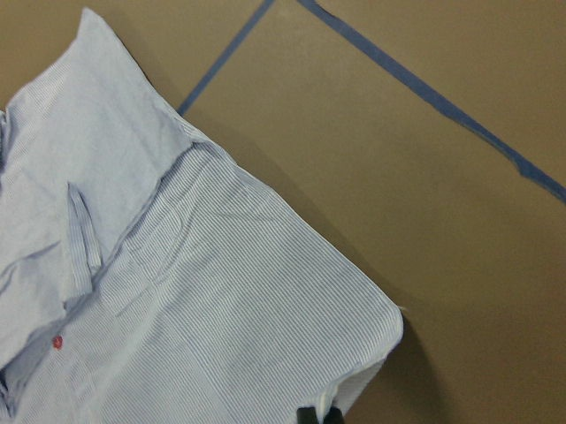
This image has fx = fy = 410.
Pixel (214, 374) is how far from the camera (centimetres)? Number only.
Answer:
32.9
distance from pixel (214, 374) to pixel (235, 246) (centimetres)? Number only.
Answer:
10.5
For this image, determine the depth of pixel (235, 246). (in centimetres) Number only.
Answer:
34.3
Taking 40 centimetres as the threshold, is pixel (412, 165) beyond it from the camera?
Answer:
No.
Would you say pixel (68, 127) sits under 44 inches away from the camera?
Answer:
Yes.
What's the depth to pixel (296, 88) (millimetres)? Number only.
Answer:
343
